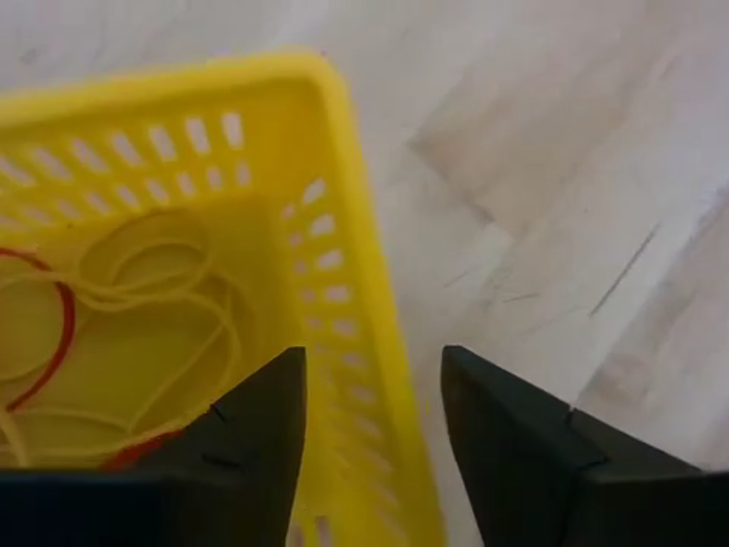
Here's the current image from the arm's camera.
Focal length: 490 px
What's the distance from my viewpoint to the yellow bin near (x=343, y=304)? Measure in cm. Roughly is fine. About 11 cm.
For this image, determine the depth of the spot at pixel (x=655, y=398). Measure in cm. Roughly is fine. It's roughly 17 cm from the lens.
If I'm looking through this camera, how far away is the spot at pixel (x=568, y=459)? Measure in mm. The spot at pixel (x=568, y=459) sits about 62 mm away.
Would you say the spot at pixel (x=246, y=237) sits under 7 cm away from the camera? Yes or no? no
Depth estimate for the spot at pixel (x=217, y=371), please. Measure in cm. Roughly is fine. The depth is 13 cm.
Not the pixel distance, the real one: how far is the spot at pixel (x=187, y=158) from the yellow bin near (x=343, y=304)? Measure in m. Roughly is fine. Straight line: 0.05 m.
